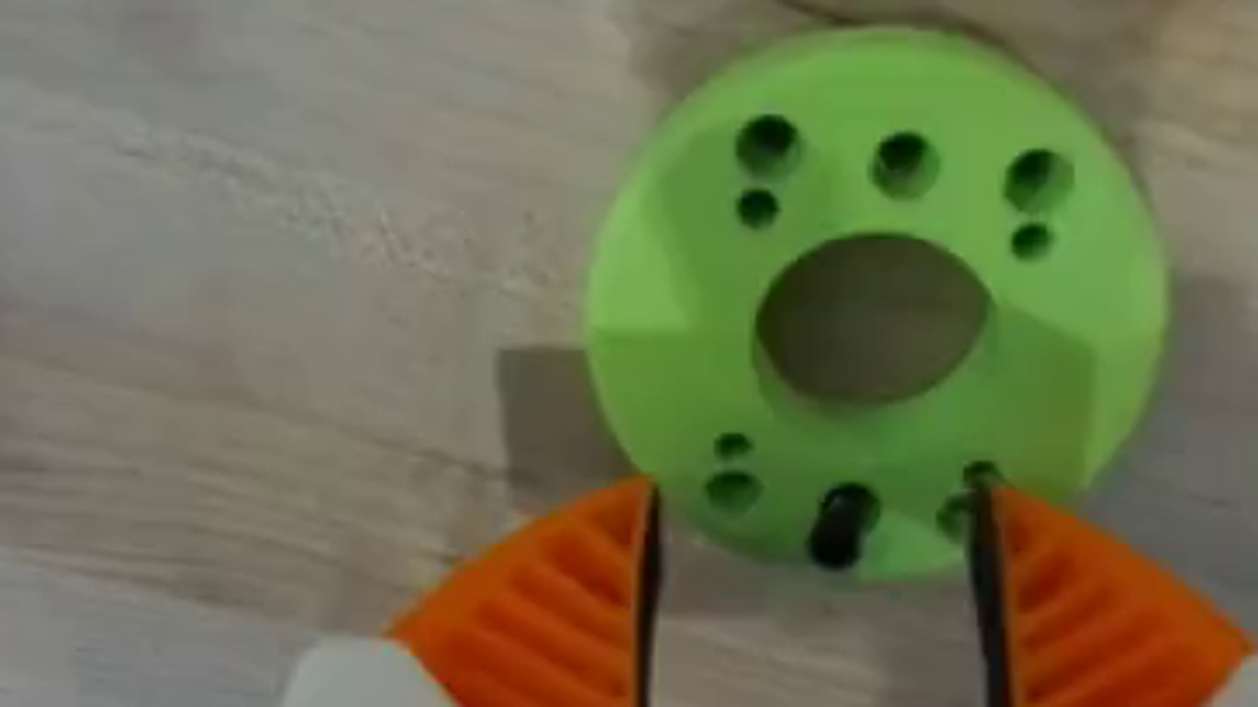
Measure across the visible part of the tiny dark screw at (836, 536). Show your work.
Real span ≈ 1.4 cm
Edge pixels: (824, 567), (858, 487)
Span in pixels = √((858 − 824)² + (567 − 487)²) = 87 px
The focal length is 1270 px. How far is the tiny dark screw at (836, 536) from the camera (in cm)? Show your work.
Distance from the camera = focal length × real span ÷ span in pixels = 1270 × 1.4 ÷ 87 = 20.4 cm
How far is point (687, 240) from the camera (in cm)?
18.3
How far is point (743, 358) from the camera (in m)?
0.193
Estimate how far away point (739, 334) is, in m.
0.191
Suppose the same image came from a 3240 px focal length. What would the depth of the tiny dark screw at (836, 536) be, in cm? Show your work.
Distance from the camera = focal length × real span ÷ span in pixels = 3240 × 1.4 ÷ 87 = 52.1 cm
